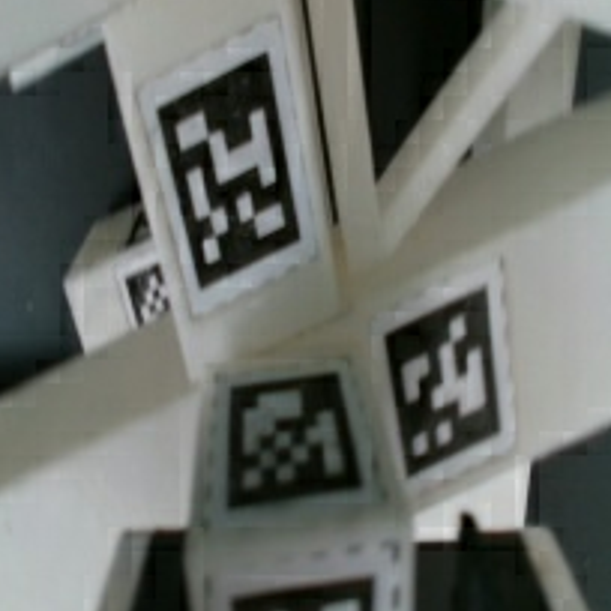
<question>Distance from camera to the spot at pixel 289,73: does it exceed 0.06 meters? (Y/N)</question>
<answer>Y</answer>
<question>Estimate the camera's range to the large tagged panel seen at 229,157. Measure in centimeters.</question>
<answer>8.6 centimeters</answer>
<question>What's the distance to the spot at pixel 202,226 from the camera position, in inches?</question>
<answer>3.5 inches</answer>
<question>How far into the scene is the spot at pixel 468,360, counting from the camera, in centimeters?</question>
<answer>9.4 centimeters</answer>
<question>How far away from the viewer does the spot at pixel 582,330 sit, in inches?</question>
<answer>3.7 inches</answer>
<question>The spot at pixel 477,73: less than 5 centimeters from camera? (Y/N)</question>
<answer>N</answer>
